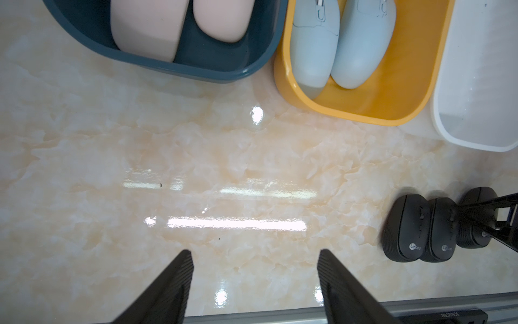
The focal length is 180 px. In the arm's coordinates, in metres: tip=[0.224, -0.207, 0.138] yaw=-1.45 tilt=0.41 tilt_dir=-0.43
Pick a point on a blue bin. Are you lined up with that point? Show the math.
Blue bin: at (209, 60)
Going straight down, the gripper lands at: (233, 189)
Error right in the picture ≈ -0.024 m
Error up in the picture ≈ 0.135 m
Picture right, in the arm's axes = (cos(yaw), sin(yaw)) = (cos(-1.45), sin(-1.45)) = (0.121, -0.993)
Picture up, in the arm's axes = (-sin(yaw), cos(yaw)) = (0.993, 0.121)
Move = error right * picture right + error up * picture up = -0.024 * (0.121, -0.993) + 0.135 * (0.993, 0.121) = (0.131, 0.040) m
Target = tip + move = (0.224, -0.207) + (0.131, 0.040) = (0.355, -0.167) m
Distance to move = sqrt(0.131^2 + 0.040^2) = 0.137 m
Lined up (within 0.02 m)? 0.137 >= 0.02, so no
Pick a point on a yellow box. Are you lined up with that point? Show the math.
Yellow box: at (391, 98)
Going straight down, the gripper lands at: (233, 189)
Error right in the picture ≈ 0.183 m
Error up in the picture ≈ 0.101 m
Picture right, in the arm's axes = (cos(yaw), sin(yaw)) = (cos(-1.45), sin(-1.45)) = (0.121, -0.993)
Picture up, in the arm's axes = (-sin(yaw), cos(yaw)) = (0.993, 0.121)
Move = error right * picture right + error up * picture up = 0.183 * (0.121, -0.993) + 0.101 * (0.993, 0.121) = (0.122, -0.169) m
Target = tip + move = (0.224, -0.207) + (0.122, -0.169) = (0.346, -0.376) m
Distance to move = sqrt(0.122^2 + (-0.169)^2) = 0.208 m
Lined up (within 0.02 m)? 0.208 >= 0.02, so no
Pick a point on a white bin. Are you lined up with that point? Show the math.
White bin: at (468, 115)
Going straight down, the gripper lands at: (233, 189)
Error right in the picture ≈ 0.349 m
Error up in the picture ≈ 0.088 m
Picture right, in the arm's axes = (cos(yaw), sin(yaw)) = (cos(-1.45), sin(-1.45)) = (0.121, -0.993)
Picture up, in the arm's axes = (-sin(yaw), cos(yaw)) = (0.993, 0.121)
Move = error right * picture right + error up * picture up = 0.349 * (0.121, -0.993) + 0.088 * (0.993, 0.121) = (0.130, -0.336) m
Target = tip + move = (0.224, -0.207) + (0.130, -0.336) = (0.354, -0.543) m
Distance to move = sqrt(0.130^2 + (-0.336)^2) = 0.360 m
Lined up (within 0.02 m)? 0.360 >= 0.02, so no
